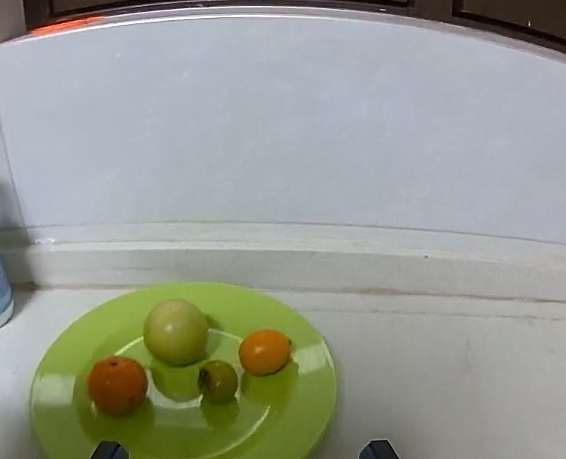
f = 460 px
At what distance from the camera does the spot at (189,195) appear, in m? 0.411
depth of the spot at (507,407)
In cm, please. 31.4
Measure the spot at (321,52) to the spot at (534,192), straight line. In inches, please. 9.5
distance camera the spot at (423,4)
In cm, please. 39.2
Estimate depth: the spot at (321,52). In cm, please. 35.3
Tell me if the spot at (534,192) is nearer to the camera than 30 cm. no
